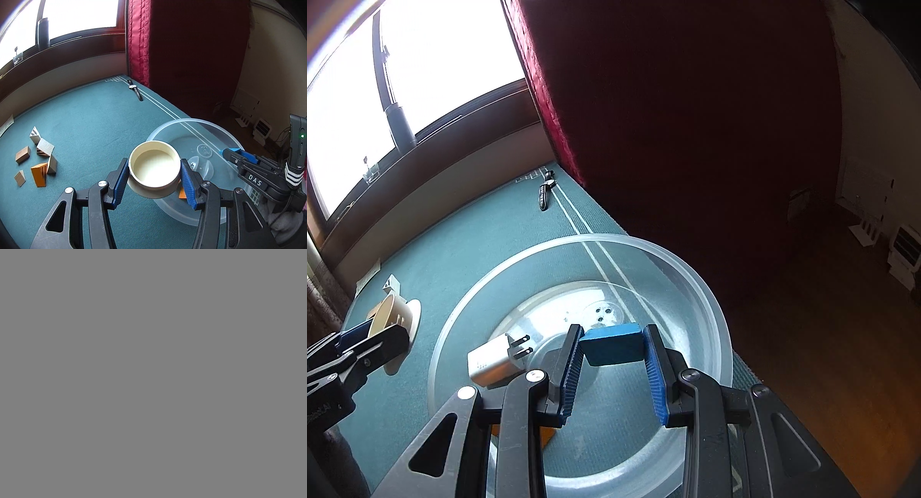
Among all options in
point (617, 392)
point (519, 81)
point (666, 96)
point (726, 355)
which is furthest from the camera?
point (519, 81)

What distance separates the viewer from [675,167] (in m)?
0.475

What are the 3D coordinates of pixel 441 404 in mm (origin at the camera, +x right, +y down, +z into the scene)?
(-131, 102, 120)

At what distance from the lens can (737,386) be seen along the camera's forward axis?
12.2 centimetres

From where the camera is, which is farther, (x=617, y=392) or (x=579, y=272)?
(x=579, y=272)

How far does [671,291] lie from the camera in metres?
0.188

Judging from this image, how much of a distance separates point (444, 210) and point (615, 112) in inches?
21.43

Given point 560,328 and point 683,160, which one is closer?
point 560,328

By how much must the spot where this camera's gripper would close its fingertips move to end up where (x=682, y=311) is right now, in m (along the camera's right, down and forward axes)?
(0.050, -0.004, 0.044)

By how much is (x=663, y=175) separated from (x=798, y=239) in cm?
93.5

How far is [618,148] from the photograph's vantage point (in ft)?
1.351

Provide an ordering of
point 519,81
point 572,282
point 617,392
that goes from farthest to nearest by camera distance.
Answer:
point 519,81
point 572,282
point 617,392

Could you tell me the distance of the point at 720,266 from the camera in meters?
0.722

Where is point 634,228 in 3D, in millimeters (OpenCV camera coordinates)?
(44, -90, 520)

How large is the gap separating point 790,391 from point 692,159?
2.646ft

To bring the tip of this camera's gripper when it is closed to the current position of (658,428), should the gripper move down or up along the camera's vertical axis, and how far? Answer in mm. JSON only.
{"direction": "down", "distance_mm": 60}

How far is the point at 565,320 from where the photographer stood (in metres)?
0.193

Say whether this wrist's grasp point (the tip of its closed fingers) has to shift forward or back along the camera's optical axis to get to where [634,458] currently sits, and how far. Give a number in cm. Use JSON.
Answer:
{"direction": "back", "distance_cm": 2.4}

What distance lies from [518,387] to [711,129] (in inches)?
23.48

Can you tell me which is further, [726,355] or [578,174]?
[578,174]

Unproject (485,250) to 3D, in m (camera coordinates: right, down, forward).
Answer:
(-0.196, -0.028, 0.318)

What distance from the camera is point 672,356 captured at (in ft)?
0.306

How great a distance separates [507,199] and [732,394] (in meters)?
0.512

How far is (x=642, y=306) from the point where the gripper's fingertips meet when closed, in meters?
0.061

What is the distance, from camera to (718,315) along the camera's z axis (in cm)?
12.8

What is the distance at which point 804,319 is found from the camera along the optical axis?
735 millimetres

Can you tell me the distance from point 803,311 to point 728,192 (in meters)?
0.654
